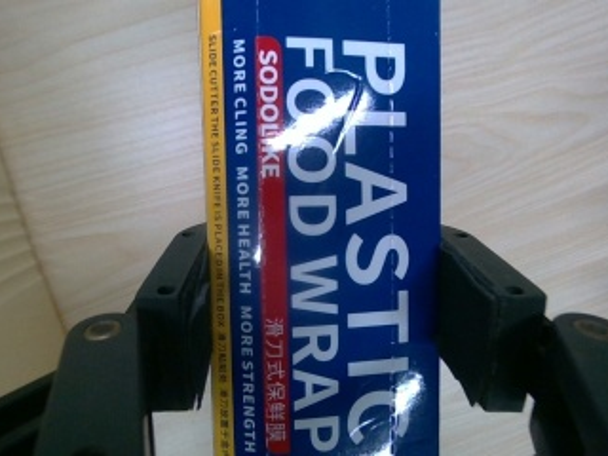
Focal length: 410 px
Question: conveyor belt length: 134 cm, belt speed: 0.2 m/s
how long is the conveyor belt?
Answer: 134 cm

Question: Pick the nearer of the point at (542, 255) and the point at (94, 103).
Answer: The point at (94, 103).

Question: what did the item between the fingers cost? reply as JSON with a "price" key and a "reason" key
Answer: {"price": null, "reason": "can't tell the price from the photo"}

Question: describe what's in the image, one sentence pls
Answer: A dark gripper has its two fingers on either side of a blue box of plastic food wrap with red and yellow stripes, over a pale wood-grain surface.

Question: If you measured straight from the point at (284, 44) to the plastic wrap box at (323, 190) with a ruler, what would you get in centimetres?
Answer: About 3.1 cm.

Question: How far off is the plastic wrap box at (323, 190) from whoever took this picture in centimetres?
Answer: About 8.7 cm.

